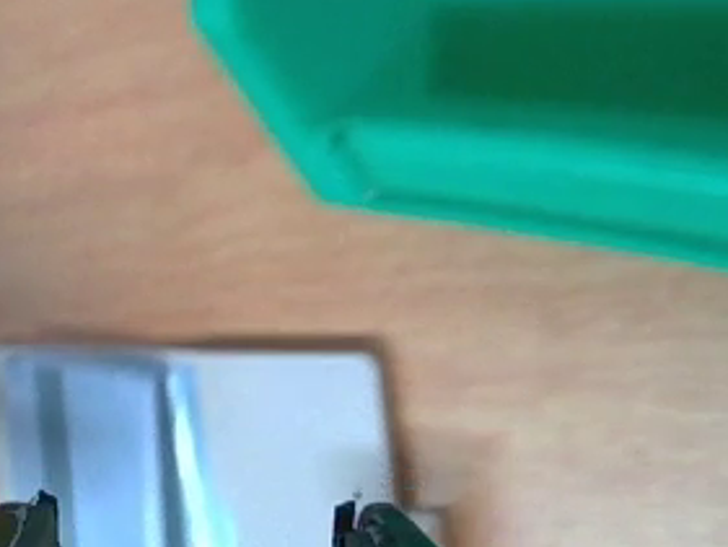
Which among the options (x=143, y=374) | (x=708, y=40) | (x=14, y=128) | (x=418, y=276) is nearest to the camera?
(x=708, y=40)

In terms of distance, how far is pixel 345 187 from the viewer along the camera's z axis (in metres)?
0.22

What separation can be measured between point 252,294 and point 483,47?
0.307 ft

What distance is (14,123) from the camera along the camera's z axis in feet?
1.05

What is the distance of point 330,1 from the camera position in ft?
0.67

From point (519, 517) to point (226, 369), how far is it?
8.5cm

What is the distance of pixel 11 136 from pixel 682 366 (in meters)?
0.21

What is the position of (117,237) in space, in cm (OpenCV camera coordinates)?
(-7.5, -1.1, 30.5)

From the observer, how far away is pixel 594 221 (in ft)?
0.64

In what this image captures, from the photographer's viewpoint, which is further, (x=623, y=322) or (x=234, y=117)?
(x=234, y=117)

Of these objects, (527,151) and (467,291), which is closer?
(527,151)

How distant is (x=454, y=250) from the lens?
0.25 m

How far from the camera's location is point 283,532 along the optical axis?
28.2 centimetres

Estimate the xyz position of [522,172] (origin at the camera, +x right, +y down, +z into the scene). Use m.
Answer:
(0.028, -0.019, 0.193)

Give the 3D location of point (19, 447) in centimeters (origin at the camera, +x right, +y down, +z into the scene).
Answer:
(-11.3, 5.8, 32.8)

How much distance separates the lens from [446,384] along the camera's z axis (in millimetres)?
258

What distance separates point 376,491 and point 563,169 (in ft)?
0.36

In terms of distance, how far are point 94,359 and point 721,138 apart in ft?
0.63

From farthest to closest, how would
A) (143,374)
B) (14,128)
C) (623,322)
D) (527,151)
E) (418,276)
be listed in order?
(14,128), (143,374), (418,276), (623,322), (527,151)

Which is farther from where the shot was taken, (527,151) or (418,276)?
(418,276)

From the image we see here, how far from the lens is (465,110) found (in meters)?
0.23

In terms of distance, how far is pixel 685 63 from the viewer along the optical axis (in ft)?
0.71

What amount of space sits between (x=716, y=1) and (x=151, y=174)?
0.16 m
